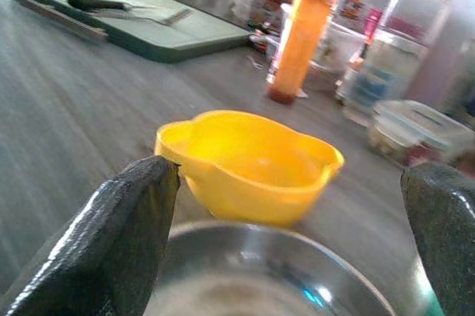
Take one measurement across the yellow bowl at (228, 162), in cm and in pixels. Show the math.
Physical size ≈ 11.0 cm
Endpoints: (157, 134), (316, 197)
Apparent size = √((316 − 157)² + (197 − 134)²) = 171 px
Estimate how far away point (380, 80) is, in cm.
53.4
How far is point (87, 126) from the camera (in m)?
0.306
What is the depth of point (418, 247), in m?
0.091
